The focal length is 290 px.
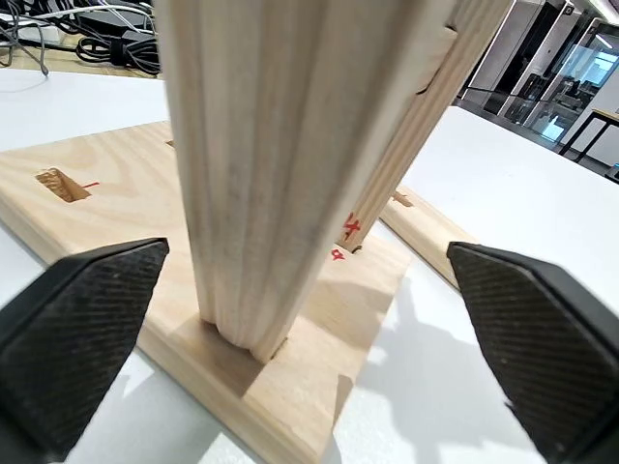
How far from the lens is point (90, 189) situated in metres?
0.17

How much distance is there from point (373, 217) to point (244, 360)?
0.11 meters

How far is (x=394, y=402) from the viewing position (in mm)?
151

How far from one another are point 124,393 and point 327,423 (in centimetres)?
8.3

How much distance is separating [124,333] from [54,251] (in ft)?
0.33

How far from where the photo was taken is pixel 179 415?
118 millimetres

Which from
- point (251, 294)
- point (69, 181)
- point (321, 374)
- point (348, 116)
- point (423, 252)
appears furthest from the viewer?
point (423, 252)

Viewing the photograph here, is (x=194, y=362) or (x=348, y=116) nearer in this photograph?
(x=348, y=116)

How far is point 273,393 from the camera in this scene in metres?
0.11

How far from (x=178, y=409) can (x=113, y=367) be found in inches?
2.44

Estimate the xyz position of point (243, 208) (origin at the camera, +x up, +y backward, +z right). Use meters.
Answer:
(0.008, -0.072, -0.016)

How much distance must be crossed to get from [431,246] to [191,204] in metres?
0.22

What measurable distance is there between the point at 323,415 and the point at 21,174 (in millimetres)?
201

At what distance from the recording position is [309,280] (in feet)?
0.27

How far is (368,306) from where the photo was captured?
16.7 centimetres

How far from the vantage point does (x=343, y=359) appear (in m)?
0.13

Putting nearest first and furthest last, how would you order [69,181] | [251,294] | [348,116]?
[348,116]
[251,294]
[69,181]

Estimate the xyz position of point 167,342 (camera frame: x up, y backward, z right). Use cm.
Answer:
(-4.1, -11.8, -5.6)

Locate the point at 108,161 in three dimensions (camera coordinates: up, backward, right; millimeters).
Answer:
(52, -191, -130)

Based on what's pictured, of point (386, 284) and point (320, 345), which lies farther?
point (386, 284)

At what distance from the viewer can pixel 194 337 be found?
119 mm

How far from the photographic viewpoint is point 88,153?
0.19 metres
